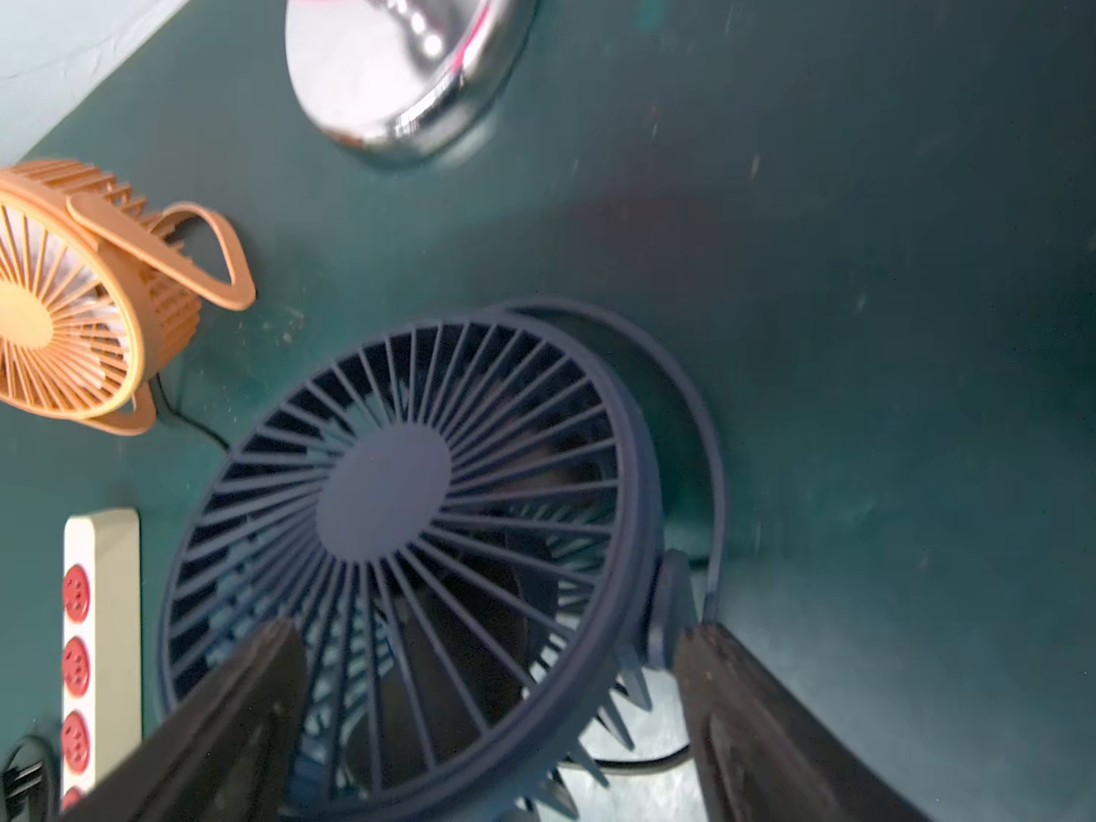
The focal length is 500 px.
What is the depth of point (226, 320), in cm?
32.5
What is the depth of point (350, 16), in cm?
24.7
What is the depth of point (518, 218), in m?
0.219
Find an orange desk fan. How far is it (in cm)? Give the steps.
Position in the image: (45, 284)
Endpoints: (16, 407), (103, 172)
Size in pixels = sqrt((103 - 16)^2 + (407 - 172)^2) = 251 px
True size ≈ 13.9 cm
Depth = focal length * true size / size in pixels = 500 * 13.9 / 251 = 27.7 cm
